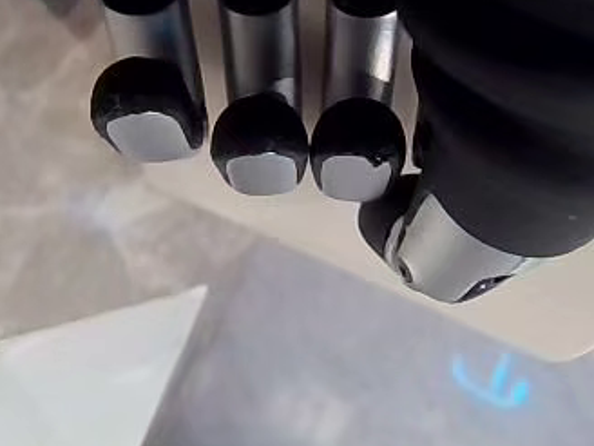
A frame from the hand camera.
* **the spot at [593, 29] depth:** 2.1 in.
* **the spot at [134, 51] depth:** 4.1 in.
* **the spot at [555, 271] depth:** 5.7 in.
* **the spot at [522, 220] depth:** 3.1 in.
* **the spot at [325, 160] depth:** 4.1 in.
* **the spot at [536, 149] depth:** 2.6 in.
